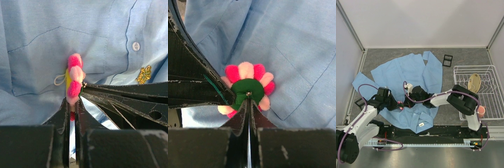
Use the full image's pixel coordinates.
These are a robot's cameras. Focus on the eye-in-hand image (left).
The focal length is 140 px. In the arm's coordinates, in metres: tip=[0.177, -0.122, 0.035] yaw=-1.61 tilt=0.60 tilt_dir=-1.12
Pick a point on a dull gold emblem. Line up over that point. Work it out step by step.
Dull gold emblem: pixel (144, 74)
Where the gripper would land: (61, 88)
Error right in the picture ≈ 0.166 m
Error up in the picture ≈ -0.030 m (measured in the arm's xy plane; from this camera angle, the point appears above the landing spot)
Picture right, in the arm's axes = (cos(yaw), sin(yaw)) = (cos(-1.61), sin(-1.61)) = (-0.039, -0.999)
Picture up, in the arm's axes = (-sin(yaw), cos(yaw)) = (0.999, -0.039)
Move = error right · picture right + error up · picture up = 0.166 · (-0.039, -0.999) + (-0.030) · (0.999, -0.039) = (-0.036, -0.165) m
New position = tip + move = (0.177, -0.122) + (-0.036, -0.165) = (0.141, -0.287) m
Length of the move = √((-0.036)² + (-0.165)²) = 0.169 m
Lined up before the move (within 0.02 m)? 0.169 ≥ 0.02, so no
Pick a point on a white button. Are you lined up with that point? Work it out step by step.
White button: pixel (135, 46)
Where the gripper would land: (61, 88)
Error right in the picture ≈ 0.119 m
Error up in the picture ≈ 0.033 m
Picture right, in the arm's axes = (cos(yaw), sin(yaw)) = (cos(-1.61), sin(-1.61)) = (-0.039, -0.999)
Picture up, in the arm's axes = (-sin(yaw), cos(yaw)) = (0.999, -0.039)
Move = error right · picture right + error up · picture up = 0.119 · (-0.039, -0.999) + 0.033 · (0.999, -0.039) = (0.028, -0.120) m
New position = tip + move = (0.177, -0.122) + (0.028, -0.120) = (0.205, -0.242) m
Length of the move = √(0.028² + (-0.120)²) = 0.123 m
Lined up (within 0.02 m)? 0.123 ≥ 0.02, so no
